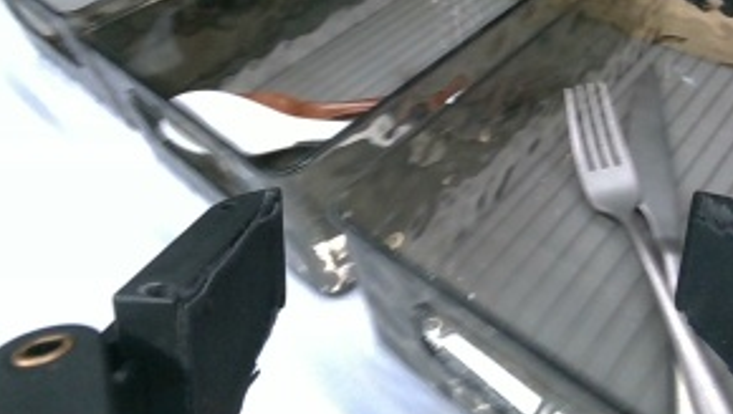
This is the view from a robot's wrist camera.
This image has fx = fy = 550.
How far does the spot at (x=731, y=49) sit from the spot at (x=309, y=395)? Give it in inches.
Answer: 11.1 in
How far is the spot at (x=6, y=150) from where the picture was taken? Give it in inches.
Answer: 13.3 in
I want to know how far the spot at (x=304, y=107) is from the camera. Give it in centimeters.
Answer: 29.4 cm
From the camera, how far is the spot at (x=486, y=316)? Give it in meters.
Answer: 0.131 m
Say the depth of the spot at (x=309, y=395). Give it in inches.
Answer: 8.1 in
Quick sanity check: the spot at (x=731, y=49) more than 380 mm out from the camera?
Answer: no
